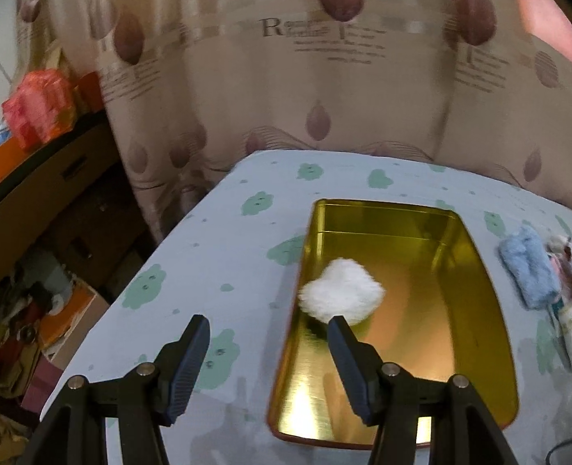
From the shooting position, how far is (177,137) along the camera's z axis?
0.589 metres

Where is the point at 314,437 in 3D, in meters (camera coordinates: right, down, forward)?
(0.024, 0.143, 0.134)

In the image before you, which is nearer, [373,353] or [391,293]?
[373,353]

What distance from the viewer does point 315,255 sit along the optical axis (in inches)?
10.38

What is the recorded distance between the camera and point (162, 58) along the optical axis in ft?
1.411

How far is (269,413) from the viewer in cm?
11.4

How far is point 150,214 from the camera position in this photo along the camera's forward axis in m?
0.601

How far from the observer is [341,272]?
0.642 feet

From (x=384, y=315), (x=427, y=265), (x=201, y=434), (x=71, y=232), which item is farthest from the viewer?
(x=71, y=232)

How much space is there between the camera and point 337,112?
17.77 inches

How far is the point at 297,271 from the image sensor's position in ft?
0.851

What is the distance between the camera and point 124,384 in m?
0.056

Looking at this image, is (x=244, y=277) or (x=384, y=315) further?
(x=244, y=277)

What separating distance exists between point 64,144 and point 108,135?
14.5cm

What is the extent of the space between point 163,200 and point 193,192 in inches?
3.84

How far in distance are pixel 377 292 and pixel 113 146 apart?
0.755m

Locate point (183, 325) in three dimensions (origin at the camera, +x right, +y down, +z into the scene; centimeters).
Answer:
(-9.8, 8.9, 21.5)

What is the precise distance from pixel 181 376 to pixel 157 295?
0.203 m

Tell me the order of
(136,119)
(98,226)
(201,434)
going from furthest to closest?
(98,226), (136,119), (201,434)

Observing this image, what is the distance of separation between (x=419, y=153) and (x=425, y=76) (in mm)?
163

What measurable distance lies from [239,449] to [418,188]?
0.420 meters

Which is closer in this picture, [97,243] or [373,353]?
[373,353]

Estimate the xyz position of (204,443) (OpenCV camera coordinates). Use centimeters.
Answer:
(-5.7, 15.4, 12.9)
